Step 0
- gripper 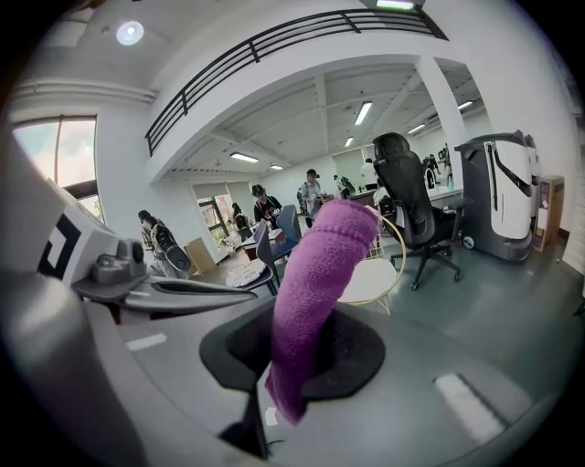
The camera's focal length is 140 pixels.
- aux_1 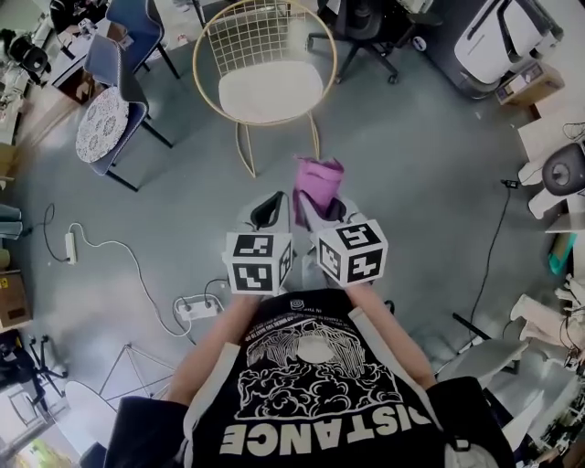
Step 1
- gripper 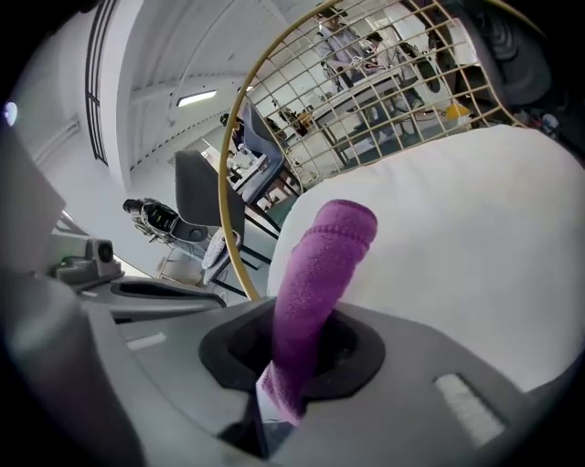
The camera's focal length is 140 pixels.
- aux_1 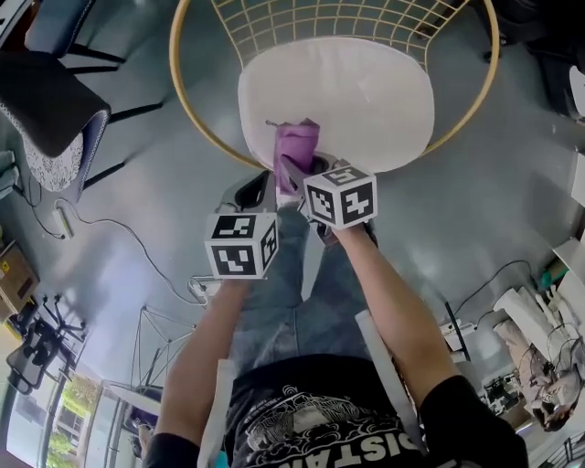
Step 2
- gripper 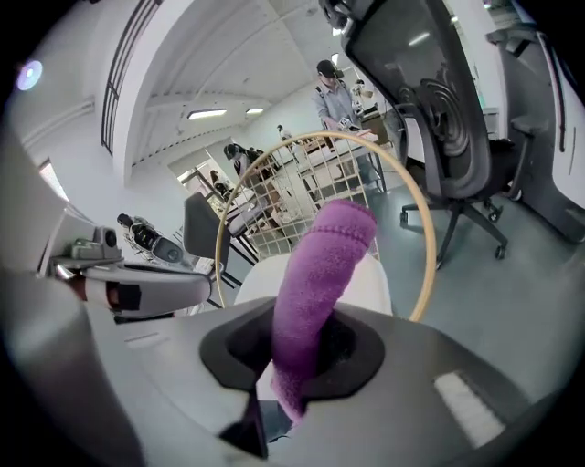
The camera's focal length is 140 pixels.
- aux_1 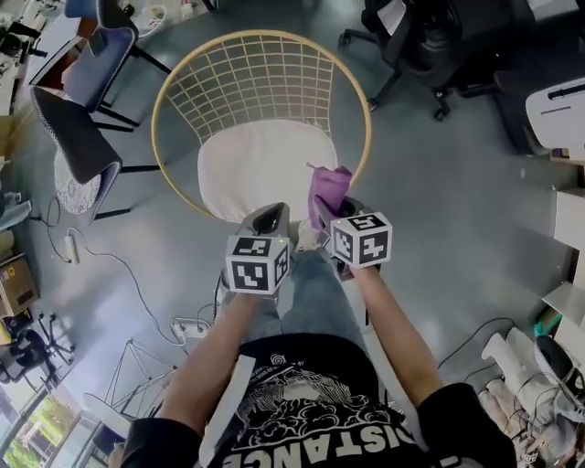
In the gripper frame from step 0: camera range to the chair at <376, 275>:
57.9 cm.
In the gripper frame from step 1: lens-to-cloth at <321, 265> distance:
6.9 cm.
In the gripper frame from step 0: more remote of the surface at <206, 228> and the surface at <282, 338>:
The surface at <206, 228>.
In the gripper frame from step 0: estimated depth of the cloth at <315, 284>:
6.9 cm.
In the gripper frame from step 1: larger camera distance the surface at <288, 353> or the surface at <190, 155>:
The surface at <190, 155>.
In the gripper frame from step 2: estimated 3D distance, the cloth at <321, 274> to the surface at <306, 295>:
1.4 cm.
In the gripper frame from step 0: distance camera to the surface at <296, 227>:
135.0 cm.
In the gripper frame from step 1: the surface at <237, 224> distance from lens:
57.0 cm.
